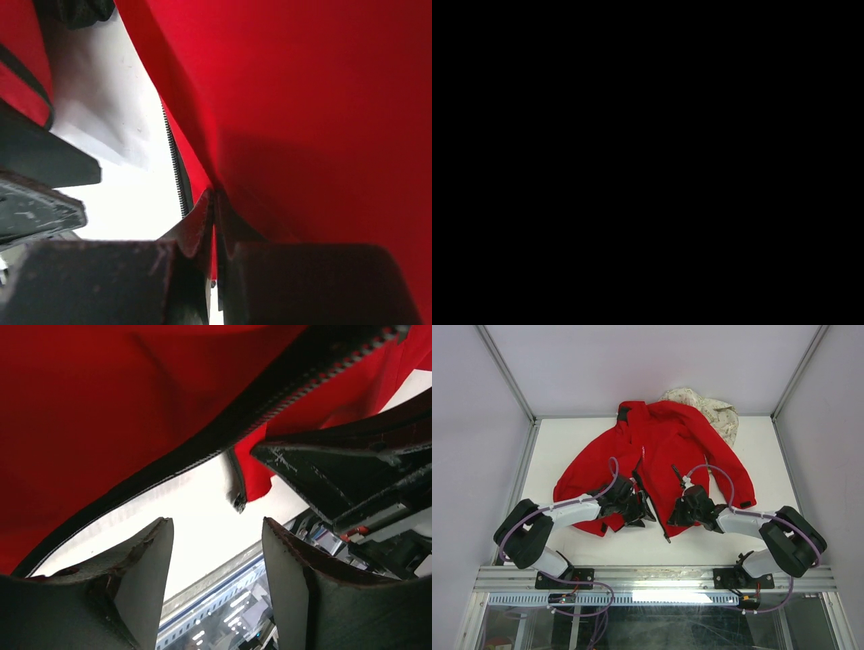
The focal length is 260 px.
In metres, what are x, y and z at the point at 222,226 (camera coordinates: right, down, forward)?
(0.002, 0.022, 0.091)

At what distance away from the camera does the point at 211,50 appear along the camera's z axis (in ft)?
0.40

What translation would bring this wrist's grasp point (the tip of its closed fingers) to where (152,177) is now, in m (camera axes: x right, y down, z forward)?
(-0.044, -0.008, 0.036)

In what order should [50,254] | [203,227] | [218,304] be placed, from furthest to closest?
1. [203,227]
2. [218,304]
3. [50,254]

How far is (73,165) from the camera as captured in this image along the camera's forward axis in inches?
6.97

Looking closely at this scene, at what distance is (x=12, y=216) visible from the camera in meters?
0.12

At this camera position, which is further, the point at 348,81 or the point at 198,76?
the point at 198,76

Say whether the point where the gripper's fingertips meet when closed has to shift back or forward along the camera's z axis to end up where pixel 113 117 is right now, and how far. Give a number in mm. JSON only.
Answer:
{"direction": "forward", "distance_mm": 42}

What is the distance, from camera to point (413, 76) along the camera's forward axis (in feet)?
0.30

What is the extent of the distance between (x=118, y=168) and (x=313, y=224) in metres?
0.15

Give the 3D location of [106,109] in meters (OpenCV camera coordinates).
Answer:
(-0.082, -0.041, 0.194)

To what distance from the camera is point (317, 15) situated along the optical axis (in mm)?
98

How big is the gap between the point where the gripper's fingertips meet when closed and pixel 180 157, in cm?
3.3

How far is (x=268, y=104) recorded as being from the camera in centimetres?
11.9

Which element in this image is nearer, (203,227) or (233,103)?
(203,227)

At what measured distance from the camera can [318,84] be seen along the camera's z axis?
0.351 feet

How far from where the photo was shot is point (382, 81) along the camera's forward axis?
3.77 inches

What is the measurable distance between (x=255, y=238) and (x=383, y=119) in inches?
2.69

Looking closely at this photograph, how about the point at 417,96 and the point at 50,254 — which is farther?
the point at 417,96

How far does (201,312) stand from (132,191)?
0.16 metres

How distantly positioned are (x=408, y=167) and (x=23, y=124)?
20.4 centimetres

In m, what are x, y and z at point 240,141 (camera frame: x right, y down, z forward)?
(0.012, -0.011, 0.131)

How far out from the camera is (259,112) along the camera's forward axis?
0.12 metres

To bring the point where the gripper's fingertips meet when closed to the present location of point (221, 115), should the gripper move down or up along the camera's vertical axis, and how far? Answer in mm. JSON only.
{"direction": "up", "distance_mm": 42}

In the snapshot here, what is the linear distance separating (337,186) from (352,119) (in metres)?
0.03

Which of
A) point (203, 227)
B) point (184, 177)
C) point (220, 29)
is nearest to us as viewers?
point (203, 227)
